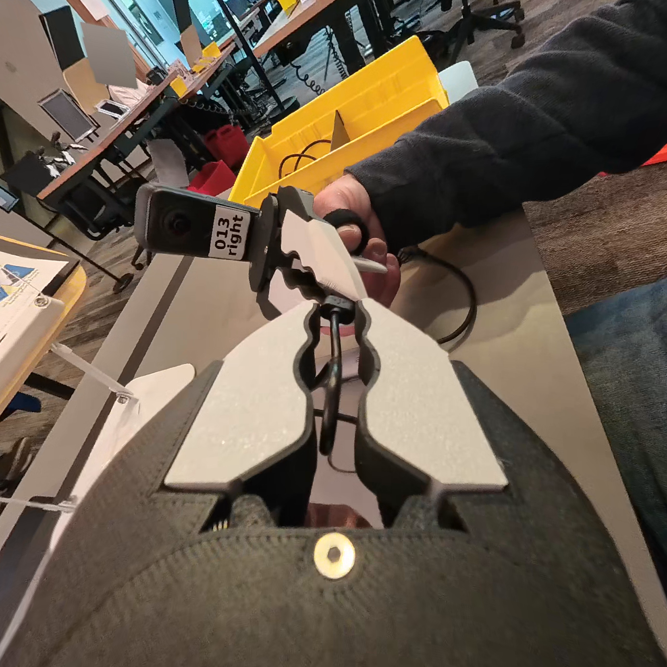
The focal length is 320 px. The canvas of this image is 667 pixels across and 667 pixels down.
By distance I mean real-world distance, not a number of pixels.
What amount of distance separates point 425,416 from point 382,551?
0.033 metres

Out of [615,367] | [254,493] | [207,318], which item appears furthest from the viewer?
[207,318]

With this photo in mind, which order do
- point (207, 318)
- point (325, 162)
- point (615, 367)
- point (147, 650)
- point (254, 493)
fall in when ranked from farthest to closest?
point (207, 318) → point (325, 162) → point (615, 367) → point (254, 493) → point (147, 650)

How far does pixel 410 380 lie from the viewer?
86mm

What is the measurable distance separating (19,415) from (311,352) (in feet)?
11.469

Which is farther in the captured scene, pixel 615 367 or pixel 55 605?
pixel 615 367

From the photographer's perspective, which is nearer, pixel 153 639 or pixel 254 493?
pixel 153 639

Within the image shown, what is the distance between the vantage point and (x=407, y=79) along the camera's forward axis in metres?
0.458

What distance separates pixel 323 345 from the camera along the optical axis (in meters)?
0.351

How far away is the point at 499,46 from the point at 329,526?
110.24 inches

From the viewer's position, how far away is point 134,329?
62.7 cm

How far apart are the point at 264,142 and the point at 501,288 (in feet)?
1.544

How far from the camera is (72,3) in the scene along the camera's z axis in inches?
124.01

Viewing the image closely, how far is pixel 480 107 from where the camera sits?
25.6 centimetres

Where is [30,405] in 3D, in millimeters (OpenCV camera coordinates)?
(-1543, 366, 1673)

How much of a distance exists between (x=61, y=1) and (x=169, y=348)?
23.789 ft

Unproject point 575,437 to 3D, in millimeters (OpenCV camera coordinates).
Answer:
(150, 64, 200)

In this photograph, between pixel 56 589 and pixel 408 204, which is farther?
pixel 408 204

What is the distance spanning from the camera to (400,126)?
328 mm

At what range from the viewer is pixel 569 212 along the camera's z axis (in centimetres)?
111.2

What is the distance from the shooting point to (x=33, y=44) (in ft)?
15.711

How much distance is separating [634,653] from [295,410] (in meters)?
0.065

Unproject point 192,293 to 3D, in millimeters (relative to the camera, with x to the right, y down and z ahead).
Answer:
(-253, -72, 582)
